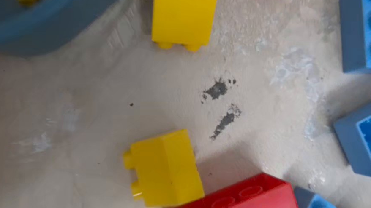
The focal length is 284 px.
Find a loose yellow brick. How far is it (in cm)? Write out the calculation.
Location: (184, 8)
Edges: (152, 5), (214, 13)
Size in pixels = sqrt((214 - 152)^2 + (13 - 5)^2) = 63 px
True size ≈ 3.2 cm
Depth = focal length * true size / size in pixels = 284 * 3.2 / 63 = 14.4 cm
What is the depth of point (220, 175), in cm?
16.6
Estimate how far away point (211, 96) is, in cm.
16.8
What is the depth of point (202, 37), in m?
0.153
